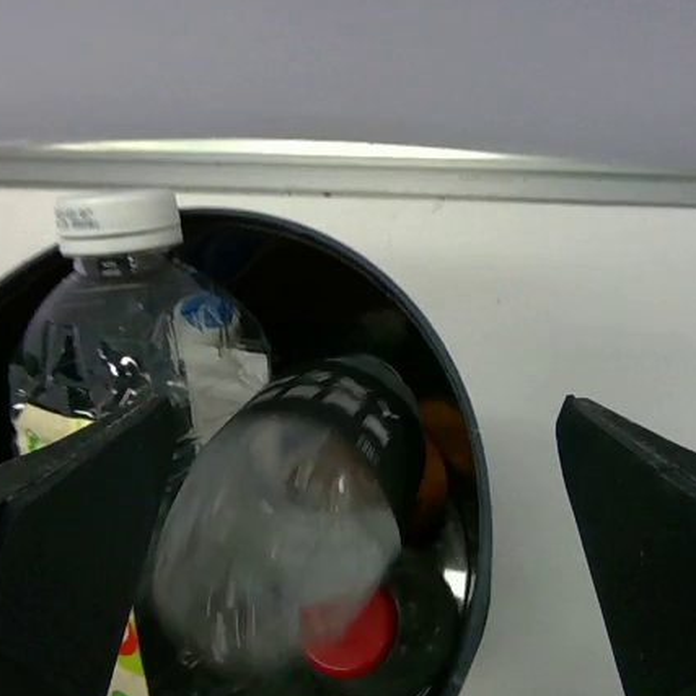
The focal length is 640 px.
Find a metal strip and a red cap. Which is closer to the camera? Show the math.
Metal strip: at (334, 170), depth ≈ 57.2 cm
Red cap: at (348, 636), depth ≈ 19.1 cm
Depths: 19.1 < 57.2
Closer to the camera: red cap
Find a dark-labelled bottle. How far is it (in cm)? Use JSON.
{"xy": [318, 502], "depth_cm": 18.3}
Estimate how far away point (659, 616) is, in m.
0.10
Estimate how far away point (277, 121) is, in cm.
54.9
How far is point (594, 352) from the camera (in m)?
0.47
